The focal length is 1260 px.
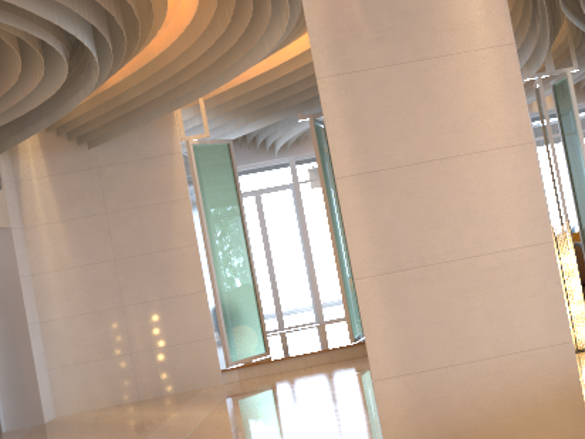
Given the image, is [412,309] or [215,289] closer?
[412,309]

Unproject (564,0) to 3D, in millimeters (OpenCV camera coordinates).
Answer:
(2888, -2332, 13126)

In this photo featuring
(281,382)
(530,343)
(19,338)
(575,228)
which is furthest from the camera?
(575,228)

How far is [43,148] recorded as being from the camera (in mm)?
17811

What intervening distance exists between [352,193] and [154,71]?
7178 mm

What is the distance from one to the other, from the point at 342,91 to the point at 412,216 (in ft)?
2.88

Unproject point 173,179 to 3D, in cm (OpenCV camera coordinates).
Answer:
(-161, -56, 1770)

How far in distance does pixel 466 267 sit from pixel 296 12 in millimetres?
4421

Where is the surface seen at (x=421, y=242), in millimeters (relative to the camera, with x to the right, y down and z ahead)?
(785, 139, 7666)

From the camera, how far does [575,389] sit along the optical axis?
24.9 feet

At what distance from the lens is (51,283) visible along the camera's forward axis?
1775 cm

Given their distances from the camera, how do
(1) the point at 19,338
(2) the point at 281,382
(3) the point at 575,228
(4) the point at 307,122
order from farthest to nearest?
(3) the point at 575,228, (4) the point at 307,122, (1) the point at 19,338, (2) the point at 281,382

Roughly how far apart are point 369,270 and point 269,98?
33.2 feet

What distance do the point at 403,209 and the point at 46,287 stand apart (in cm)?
1088

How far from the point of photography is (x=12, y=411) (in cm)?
1713

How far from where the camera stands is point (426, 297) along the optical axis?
25.1 feet

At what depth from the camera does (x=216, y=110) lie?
1853 centimetres

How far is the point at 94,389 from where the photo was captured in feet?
58.0

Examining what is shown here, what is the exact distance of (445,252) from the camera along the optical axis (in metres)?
7.66

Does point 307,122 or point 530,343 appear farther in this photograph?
point 307,122

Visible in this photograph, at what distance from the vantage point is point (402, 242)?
7672 millimetres

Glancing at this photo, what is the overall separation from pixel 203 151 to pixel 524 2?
216 inches

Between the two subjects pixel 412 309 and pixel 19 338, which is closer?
pixel 412 309
